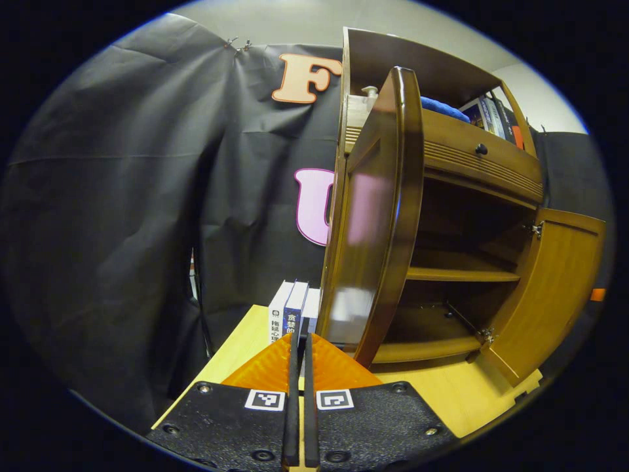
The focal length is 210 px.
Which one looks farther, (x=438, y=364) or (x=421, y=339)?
(x=421, y=339)

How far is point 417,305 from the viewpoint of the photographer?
2.462ft

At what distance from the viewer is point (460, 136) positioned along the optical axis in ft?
0.97

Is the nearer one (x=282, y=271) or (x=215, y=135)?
(x=215, y=135)

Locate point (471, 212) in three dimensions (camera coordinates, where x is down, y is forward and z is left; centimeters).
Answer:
(-10.0, 61.6, -58.5)

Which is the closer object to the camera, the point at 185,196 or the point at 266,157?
the point at 185,196

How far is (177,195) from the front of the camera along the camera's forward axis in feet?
1.43

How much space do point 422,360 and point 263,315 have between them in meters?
0.59

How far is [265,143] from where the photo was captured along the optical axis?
2.068 ft

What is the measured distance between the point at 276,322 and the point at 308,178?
502mm

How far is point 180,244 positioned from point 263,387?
1.785 feet

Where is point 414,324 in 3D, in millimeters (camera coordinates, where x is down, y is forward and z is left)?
(356, 626, -361)

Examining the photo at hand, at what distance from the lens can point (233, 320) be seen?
0.70m

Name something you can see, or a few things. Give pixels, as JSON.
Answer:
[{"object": "desk", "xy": [460, 400]}]

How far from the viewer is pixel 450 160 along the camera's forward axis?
0.965 feet

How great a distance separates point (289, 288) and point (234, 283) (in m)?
0.31

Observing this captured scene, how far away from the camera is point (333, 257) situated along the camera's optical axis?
37.4 cm

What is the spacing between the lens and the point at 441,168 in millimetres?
300
